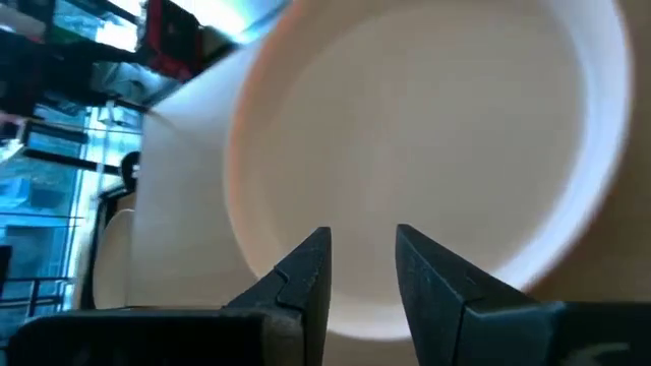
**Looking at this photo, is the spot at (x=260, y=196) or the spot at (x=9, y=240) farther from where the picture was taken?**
Of the two, the spot at (x=260, y=196) and the spot at (x=9, y=240), the farther is the spot at (x=9, y=240).

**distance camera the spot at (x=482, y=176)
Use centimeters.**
The estimated depth of the spot at (x=482, y=176) from the camera is 13.9 cm.

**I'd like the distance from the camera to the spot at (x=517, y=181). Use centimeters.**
The camera sees the spot at (x=517, y=181) at a depth of 13.1 cm.

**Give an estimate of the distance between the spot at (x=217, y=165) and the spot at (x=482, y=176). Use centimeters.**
The spot at (x=217, y=165) and the spot at (x=482, y=176) are 19.3 cm apart.

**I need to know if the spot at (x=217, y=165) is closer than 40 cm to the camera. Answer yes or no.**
yes

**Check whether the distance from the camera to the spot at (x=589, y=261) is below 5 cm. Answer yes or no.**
no

